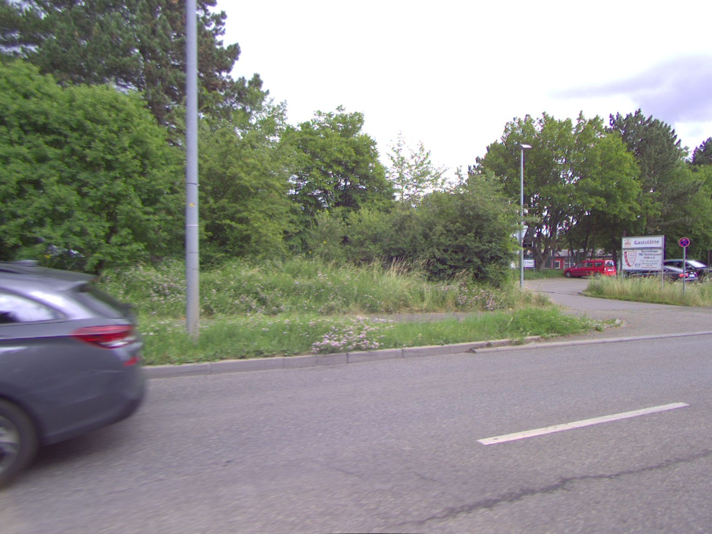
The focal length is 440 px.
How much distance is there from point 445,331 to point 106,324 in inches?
246

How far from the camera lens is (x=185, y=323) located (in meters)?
3.54

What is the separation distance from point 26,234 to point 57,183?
1.30 m

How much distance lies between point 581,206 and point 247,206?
99.4 ft

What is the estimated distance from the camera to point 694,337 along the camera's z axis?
9.47m

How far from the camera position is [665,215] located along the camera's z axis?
136ft

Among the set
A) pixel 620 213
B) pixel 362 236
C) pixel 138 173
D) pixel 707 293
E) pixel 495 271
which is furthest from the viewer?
pixel 620 213

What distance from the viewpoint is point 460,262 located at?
15.8m

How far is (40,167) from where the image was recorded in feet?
33.4

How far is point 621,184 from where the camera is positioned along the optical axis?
35.6 m

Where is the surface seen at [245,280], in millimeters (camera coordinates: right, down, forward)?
(-2918, 341, 11817)

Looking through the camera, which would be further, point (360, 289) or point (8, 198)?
point (360, 289)

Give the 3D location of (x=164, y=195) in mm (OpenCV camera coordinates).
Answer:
(-4960, -1800, 11666)

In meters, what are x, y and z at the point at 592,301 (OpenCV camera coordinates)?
(10.13, 1.45, 18.33)

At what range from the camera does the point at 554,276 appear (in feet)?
122

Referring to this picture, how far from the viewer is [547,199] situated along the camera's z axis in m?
37.0

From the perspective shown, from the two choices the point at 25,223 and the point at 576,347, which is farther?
the point at 25,223

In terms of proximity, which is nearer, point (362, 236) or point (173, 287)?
point (173, 287)

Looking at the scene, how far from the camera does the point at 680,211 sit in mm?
46382

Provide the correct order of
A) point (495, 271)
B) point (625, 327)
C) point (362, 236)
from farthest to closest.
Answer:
point (362, 236) > point (495, 271) > point (625, 327)

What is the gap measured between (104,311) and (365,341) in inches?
177

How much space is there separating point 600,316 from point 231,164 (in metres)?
11.9

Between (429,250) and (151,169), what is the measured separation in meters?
9.01
